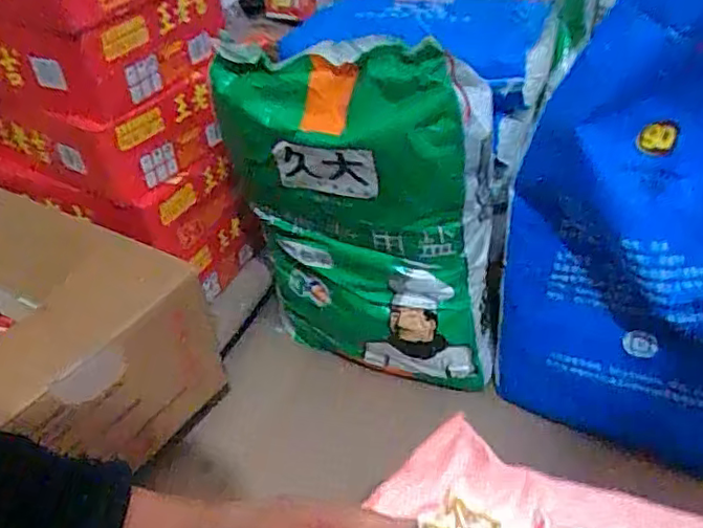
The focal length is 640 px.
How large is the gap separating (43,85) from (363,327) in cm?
55.7

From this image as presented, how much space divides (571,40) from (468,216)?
250 mm

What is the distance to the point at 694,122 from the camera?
0.674 metres

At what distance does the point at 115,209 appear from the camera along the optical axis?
37.38 inches

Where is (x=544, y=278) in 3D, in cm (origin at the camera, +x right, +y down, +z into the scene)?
(24.6, 1.8, 82.3)

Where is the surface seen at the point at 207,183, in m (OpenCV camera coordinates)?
(-0.228, -0.127, 1.013)

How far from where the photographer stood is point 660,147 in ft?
2.269

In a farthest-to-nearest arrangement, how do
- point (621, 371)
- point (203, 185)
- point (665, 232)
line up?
point (203, 185) → point (621, 371) → point (665, 232)

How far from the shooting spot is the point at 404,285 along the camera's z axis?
0.866 meters

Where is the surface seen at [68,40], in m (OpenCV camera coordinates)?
(-0.362, -0.286, 0.816)

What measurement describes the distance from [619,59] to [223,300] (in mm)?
708

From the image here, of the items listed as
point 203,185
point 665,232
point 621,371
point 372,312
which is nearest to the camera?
point 665,232

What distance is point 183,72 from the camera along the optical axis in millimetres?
939

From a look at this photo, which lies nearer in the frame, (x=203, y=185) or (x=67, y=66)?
(x=67, y=66)

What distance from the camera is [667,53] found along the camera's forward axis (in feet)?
2.066

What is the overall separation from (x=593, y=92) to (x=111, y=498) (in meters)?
0.574

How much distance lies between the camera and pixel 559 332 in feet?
2.754

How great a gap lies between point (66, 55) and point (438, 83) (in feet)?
1.629

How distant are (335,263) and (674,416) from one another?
1.564ft

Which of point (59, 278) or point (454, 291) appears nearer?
point (454, 291)

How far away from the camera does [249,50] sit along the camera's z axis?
0.793 meters

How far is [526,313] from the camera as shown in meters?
0.868

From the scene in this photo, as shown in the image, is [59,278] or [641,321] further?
[59,278]
